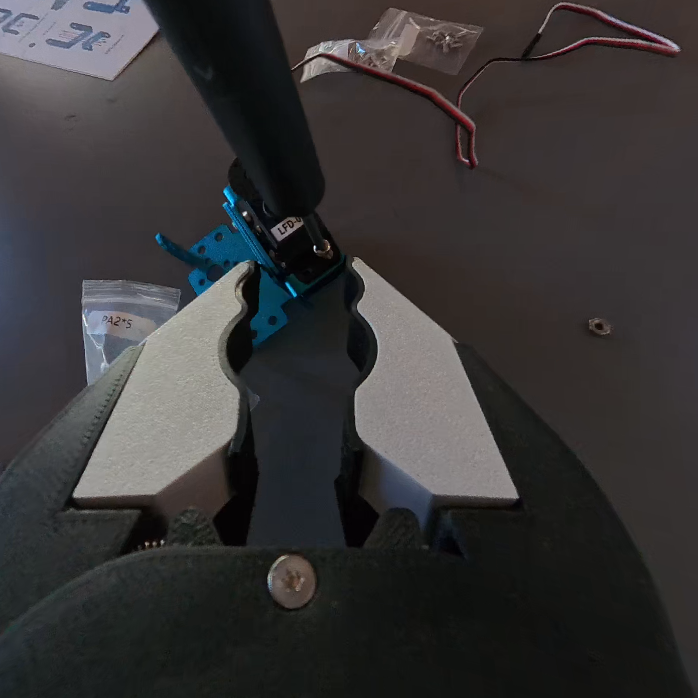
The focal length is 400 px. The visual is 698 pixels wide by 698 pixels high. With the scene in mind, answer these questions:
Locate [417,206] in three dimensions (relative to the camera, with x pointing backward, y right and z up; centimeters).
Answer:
(-19.4, 3.2, 7.1)

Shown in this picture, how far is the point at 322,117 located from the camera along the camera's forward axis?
8.55 inches

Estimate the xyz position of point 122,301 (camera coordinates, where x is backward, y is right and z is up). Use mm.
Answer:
(-159, -97, 21)

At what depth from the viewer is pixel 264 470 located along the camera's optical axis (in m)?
0.155

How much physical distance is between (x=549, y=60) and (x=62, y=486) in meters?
0.294

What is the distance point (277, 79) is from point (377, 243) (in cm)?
12.4

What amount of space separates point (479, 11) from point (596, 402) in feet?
0.816

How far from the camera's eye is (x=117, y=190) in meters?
0.204

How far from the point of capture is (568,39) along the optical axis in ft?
0.754

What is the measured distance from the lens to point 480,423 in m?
0.081

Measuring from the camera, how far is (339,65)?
0.729ft

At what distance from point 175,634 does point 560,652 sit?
43mm

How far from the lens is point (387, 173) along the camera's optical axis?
202 mm

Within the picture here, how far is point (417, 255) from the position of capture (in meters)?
0.185

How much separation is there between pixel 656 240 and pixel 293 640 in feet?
0.681

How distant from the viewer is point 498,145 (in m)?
0.205

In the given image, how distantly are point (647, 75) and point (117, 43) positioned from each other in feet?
1.101

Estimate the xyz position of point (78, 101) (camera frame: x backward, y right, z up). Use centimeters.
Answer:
(-23.1, -18.1, 16.6)
